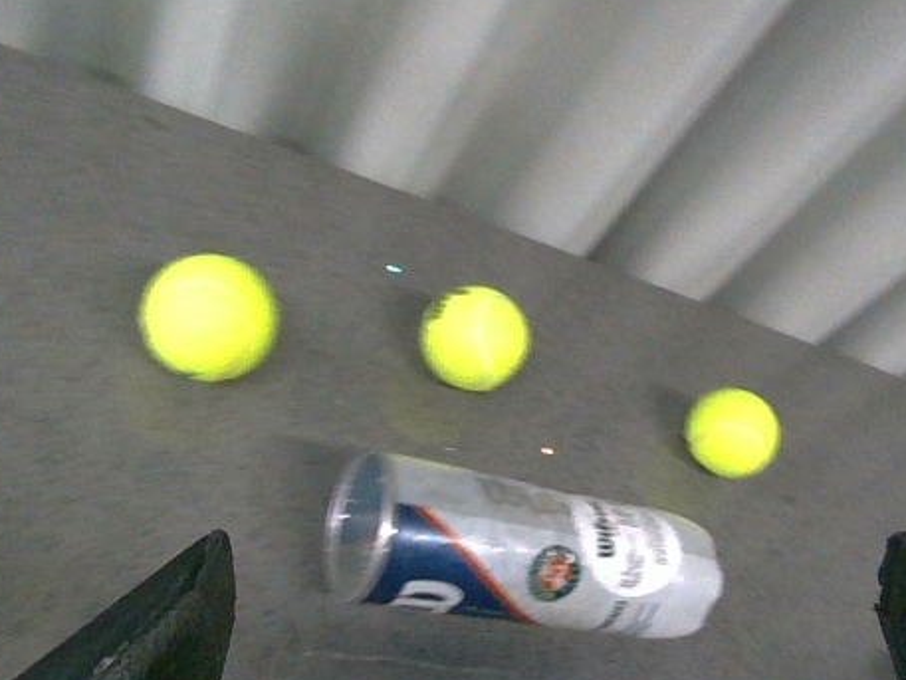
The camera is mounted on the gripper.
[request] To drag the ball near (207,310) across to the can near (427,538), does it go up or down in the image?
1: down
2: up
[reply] 1: down
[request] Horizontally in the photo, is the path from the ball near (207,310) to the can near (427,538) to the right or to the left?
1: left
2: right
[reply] 2: right
